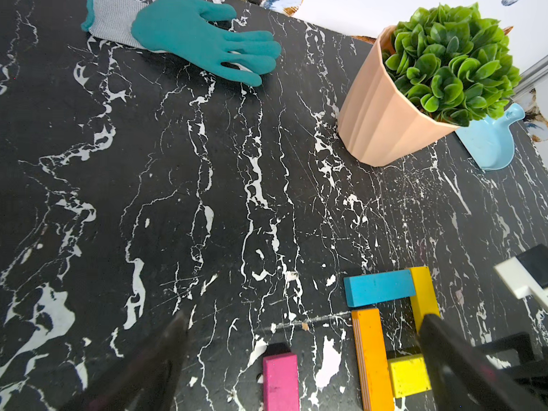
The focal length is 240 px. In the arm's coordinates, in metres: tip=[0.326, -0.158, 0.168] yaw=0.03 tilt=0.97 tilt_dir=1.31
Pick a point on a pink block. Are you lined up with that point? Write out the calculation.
Pink block: at (279, 365)
Spot straight below the gripper: (242, 319)
Gap right in the picture ≈ 0.034 m
Gap up in the picture ≈ -0.034 m
Picture right, in the arm's axes = (cos(yaw), sin(yaw)) = (cos(0.03), sin(0.03)) = (1.000, 0.030)
Picture up, in the arm's axes = (-sin(yaw), cos(yaw)) = (-0.030, 1.000)
Move = gap right * picture right + gap up * picture up = 0.034 * (1.000, 0.030) + (-0.034) * (-0.030, 1.000) = (0.035, -0.033) m
Target = tip + move = (0.326, -0.158) + (0.035, -0.033) = (0.361, -0.191) m
Distance to move = sqrt(0.035^2 + (-0.033)^2) = 0.048 m
Lined up (within 0.02 m)? 0.048 >= 0.02, so no
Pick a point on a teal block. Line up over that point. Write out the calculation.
Teal block: at (374, 288)
Spot straight below the gripper: (242, 319)
Gap right in the picture ≈ 0.143 m
Gap up in the picture ≈ 0.029 m
Picture right, in the arm's axes = (cos(yaw), sin(yaw)) = (cos(0.03), sin(0.03)) = (1.000, 0.030)
Picture up, in the arm's axes = (-sin(yaw), cos(yaw)) = (-0.030, 1.000)
Move = gap right * picture right + gap up * picture up = 0.143 * (1.000, 0.030) + 0.029 * (-0.030, 1.000) = (0.142, 0.033) m
Target = tip + move = (0.326, -0.158) + (0.142, 0.033) = (0.468, -0.125) m
Distance to move = sqrt(0.142^2 + 0.033^2) = 0.146 m
Lined up to begin with (within 0.02 m)? 0.146 >= 0.02, so no
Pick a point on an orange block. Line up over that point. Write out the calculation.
Orange block: at (372, 361)
Spot straight below the gripper: (242, 319)
Gap right in the picture ≈ 0.132 m
Gap up in the picture ≈ -0.037 m
Picture right, in the arm's axes = (cos(yaw), sin(yaw)) = (cos(0.03), sin(0.03)) = (1.000, 0.030)
Picture up, in the arm's axes = (-sin(yaw), cos(yaw)) = (-0.030, 1.000)
Move = gap right * picture right + gap up * picture up = 0.132 * (1.000, 0.030) + (-0.037) * (-0.030, 1.000) = (0.133, -0.033) m
Target = tip + move = (0.326, -0.158) + (0.133, -0.033) = (0.459, -0.191) m
Distance to move = sqrt(0.133^2 + (-0.033)^2) = 0.137 m
Lined up to begin with (within 0.02 m)? 0.137 >= 0.02, so no
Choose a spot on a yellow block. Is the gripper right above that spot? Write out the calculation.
Yellow block: at (410, 381)
Spot straight below the gripper: (242, 319)
Gap right in the picture ≈ 0.176 m
Gap up in the picture ≈ -0.056 m
Picture right, in the arm's axes = (cos(yaw), sin(yaw)) = (cos(0.03), sin(0.03)) = (1.000, 0.030)
Picture up, in the arm's axes = (-sin(yaw), cos(yaw)) = (-0.030, 1.000)
Move = gap right * picture right + gap up * picture up = 0.176 * (1.000, 0.030) + (-0.056) * (-0.030, 1.000) = (0.178, -0.051) m
Target = tip + move = (0.326, -0.158) + (0.178, -0.051) = (0.504, -0.209) m
Distance to move = sqrt(0.178^2 + (-0.051)^2) = 0.185 m
Lined up (within 0.02 m)? 0.185 >= 0.02, so no
